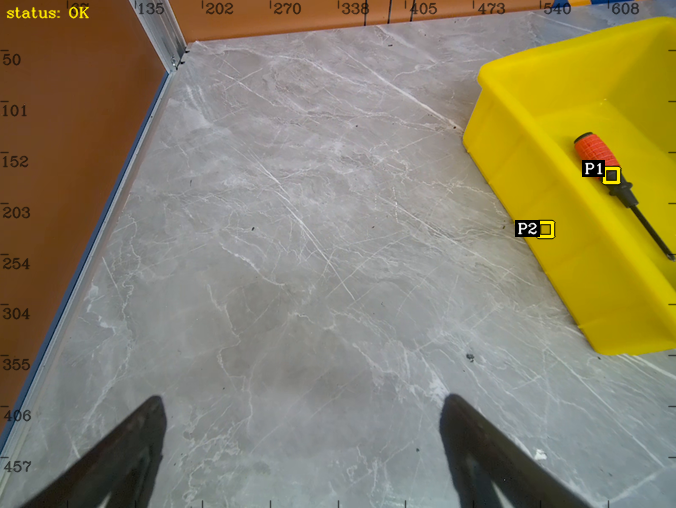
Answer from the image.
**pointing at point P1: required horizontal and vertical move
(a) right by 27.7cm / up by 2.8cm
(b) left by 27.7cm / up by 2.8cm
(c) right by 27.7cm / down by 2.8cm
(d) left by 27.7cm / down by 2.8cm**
a

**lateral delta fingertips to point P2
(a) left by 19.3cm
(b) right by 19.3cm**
b

